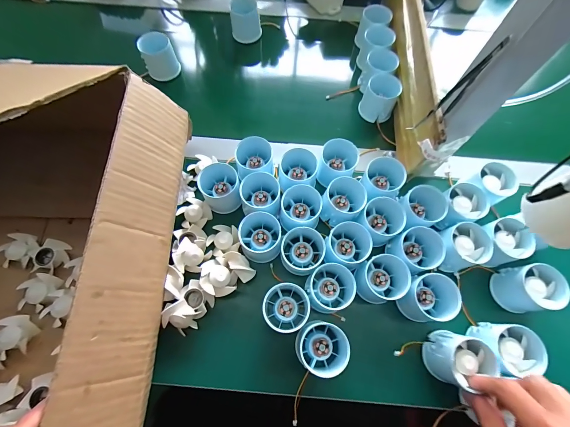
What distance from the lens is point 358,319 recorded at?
350mm

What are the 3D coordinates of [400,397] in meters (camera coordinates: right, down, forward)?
(0.138, 0.220, 0.329)

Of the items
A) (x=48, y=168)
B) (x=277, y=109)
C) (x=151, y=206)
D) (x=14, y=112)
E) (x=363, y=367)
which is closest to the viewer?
(x=14, y=112)

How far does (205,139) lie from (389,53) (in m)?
0.333

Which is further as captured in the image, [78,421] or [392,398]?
[392,398]

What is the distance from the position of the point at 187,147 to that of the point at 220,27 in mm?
486

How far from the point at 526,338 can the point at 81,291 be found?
44.6cm

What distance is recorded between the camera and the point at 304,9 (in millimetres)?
591

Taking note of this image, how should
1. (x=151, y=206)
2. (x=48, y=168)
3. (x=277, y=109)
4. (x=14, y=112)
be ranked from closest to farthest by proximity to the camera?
(x=14, y=112) < (x=151, y=206) < (x=48, y=168) < (x=277, y=109)

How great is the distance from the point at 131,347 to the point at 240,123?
947mm

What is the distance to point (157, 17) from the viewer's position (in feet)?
2.150

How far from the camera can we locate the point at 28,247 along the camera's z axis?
34.5cm

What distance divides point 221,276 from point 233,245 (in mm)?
48

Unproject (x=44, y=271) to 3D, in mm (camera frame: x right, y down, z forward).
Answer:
(-295, 72, 339)

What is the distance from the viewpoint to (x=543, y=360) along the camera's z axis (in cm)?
28.7

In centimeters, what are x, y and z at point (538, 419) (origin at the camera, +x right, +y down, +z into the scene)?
(19.3, 15.7, 21.0)

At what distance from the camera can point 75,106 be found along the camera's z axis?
1.481 feet

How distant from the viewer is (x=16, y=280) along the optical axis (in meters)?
0.360

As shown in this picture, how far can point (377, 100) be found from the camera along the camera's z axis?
43.3cm

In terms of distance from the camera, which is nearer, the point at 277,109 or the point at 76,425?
the point at 76,425

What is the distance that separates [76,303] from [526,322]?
76.4 cm

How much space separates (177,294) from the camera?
0.327 m

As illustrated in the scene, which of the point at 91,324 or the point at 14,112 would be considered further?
the point at 91,324
